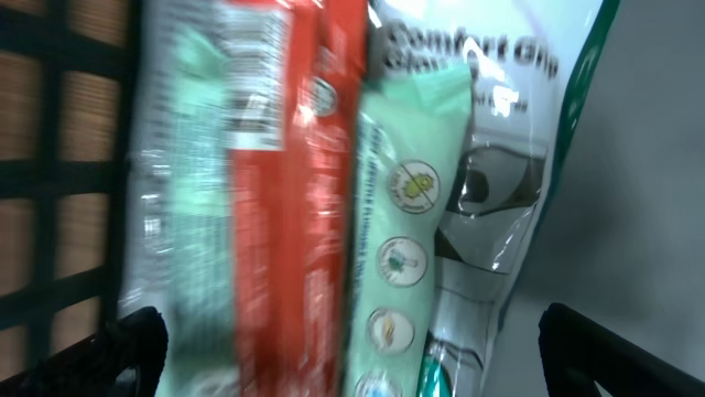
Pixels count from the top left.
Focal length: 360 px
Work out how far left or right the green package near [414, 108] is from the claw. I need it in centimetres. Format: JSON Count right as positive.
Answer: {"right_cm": 1.6}
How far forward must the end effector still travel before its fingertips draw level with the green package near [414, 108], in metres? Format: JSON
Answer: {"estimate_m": 0.019}
